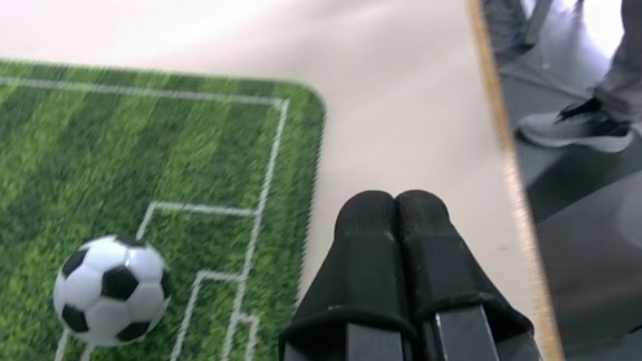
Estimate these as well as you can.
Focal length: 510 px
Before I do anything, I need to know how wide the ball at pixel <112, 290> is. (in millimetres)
25 millimetres.
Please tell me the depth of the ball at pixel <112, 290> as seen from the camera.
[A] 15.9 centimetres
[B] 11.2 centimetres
B
